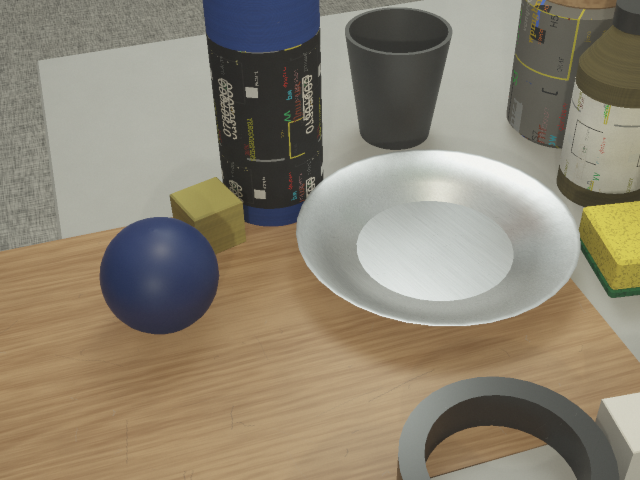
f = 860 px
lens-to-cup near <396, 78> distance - 23 inches
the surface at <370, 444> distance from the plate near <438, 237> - 7 inches
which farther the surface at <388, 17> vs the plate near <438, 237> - the surface at <388, 17>
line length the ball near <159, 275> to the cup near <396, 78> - 9 inches
